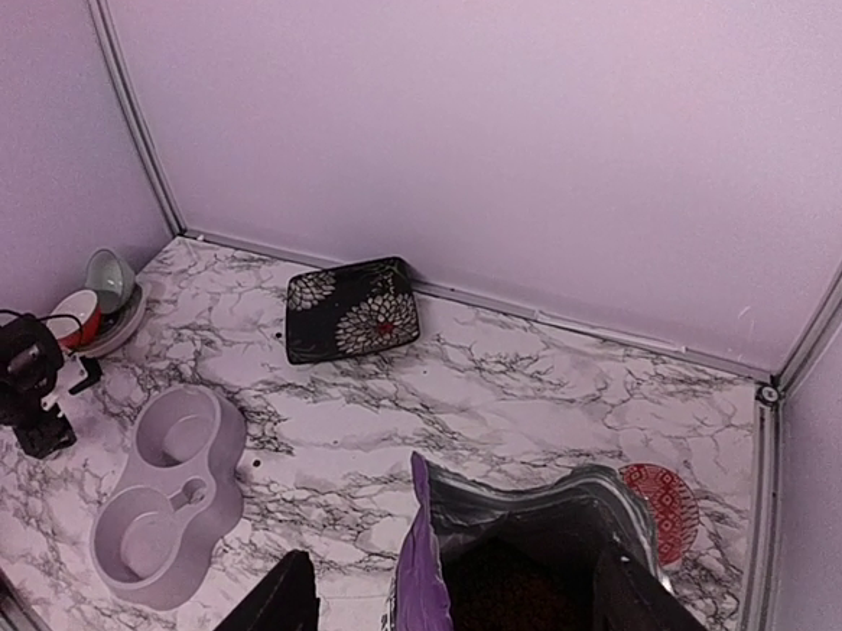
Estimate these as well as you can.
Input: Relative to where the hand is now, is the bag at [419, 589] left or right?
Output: left
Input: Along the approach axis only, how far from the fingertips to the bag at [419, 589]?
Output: 6.8 cm
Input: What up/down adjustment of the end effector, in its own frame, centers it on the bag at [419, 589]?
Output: 10.7 cm down
